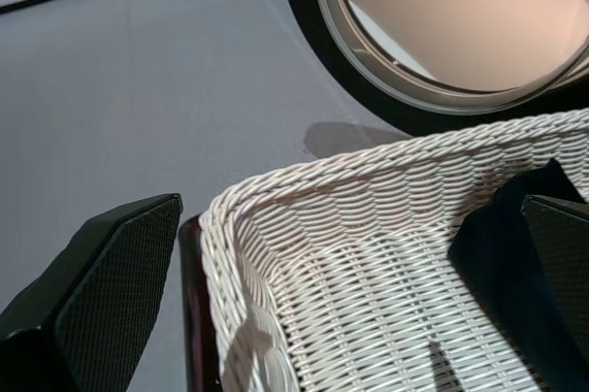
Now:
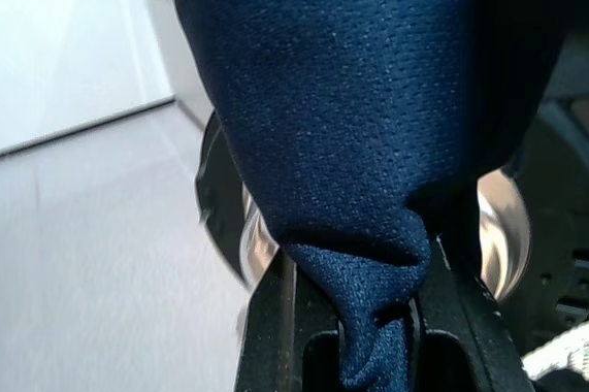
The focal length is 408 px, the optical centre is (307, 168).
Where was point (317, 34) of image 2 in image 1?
moved
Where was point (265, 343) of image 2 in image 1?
on the gripper
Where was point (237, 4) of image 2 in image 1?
moved
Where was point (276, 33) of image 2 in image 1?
moved
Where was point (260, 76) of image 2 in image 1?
moved
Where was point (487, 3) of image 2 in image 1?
out of view
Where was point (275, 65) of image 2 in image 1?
moved
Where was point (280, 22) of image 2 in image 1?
moved
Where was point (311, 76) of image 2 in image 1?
moved
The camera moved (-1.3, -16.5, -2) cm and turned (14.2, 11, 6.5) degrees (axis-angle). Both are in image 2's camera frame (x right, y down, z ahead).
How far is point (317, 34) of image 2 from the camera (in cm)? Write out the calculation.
In image 1: it moved, so can't triangulate
Estimated depth ~ 6.9 cm
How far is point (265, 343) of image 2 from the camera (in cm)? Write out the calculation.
In image 1: it moves with the camera, so can't triangulate
Estimated depth ~ 6.8 cm
